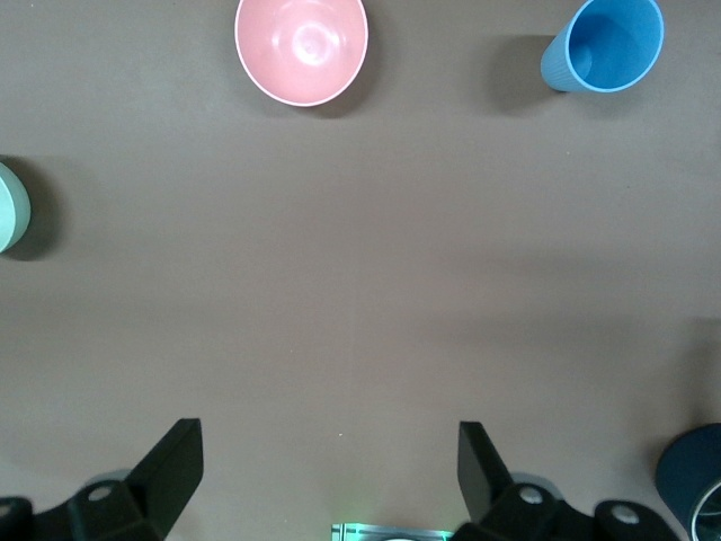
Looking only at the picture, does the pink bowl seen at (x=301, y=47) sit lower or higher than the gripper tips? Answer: Higher
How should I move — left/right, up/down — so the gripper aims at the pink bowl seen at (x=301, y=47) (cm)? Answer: Left by 5.4 centimetres and up by 26.9 centimetres
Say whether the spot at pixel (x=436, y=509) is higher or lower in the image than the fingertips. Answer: Lower
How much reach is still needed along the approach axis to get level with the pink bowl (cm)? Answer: 34.9 centimetres
